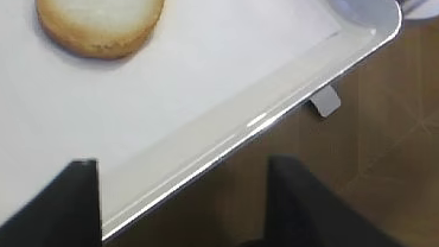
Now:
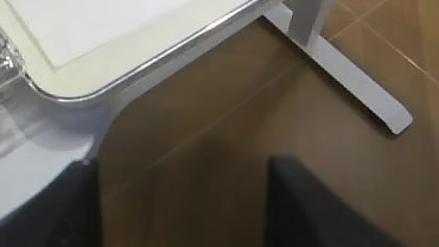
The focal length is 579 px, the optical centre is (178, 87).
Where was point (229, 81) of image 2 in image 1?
hidden
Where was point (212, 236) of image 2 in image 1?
hidden
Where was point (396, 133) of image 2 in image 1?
[324, 116]
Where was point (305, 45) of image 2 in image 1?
hidden
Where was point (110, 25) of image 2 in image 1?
hidden
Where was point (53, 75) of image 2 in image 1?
out of view
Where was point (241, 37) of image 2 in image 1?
hidden
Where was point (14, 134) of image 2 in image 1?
out of view
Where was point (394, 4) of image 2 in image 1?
out of view
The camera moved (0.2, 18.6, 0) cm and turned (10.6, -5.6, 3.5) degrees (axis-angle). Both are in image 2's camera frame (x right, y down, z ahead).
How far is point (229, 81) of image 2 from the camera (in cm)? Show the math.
In image 1: hidden, so can't triangulate
Estimated depth: about 138.8 cm
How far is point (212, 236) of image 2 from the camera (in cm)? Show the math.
In image 1: hidden, so can't triangulate
Estimated depth: about 118.6 cm
